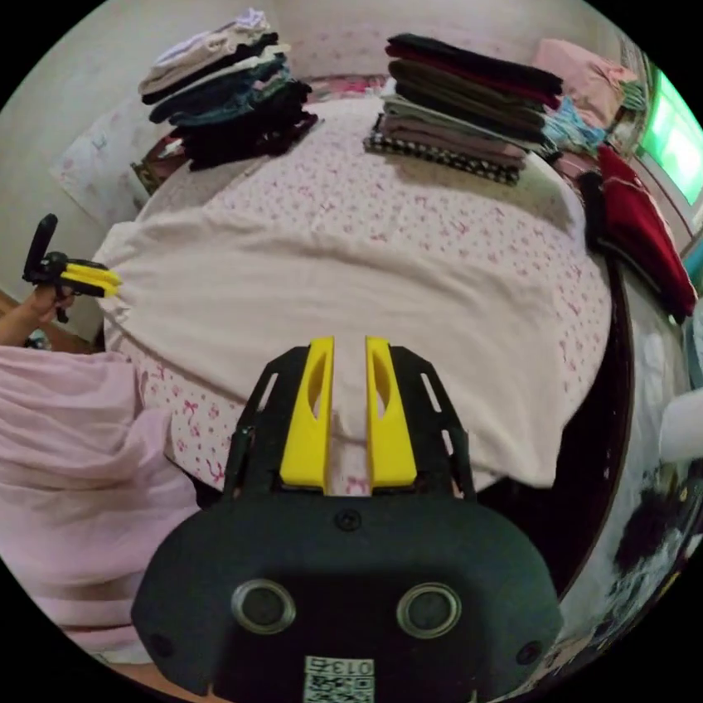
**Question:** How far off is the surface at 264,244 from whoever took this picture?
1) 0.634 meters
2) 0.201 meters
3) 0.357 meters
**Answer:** 3) 0.357 meters

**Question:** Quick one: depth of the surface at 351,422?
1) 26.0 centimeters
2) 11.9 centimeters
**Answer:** 1) 26.0 centimeters

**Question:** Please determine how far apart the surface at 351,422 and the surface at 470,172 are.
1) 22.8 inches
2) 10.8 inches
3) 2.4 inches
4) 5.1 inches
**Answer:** 1) 22.8 inches

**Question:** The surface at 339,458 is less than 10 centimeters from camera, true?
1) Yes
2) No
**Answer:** 2) No

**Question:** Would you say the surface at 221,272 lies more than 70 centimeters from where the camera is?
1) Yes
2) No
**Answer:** 2) No

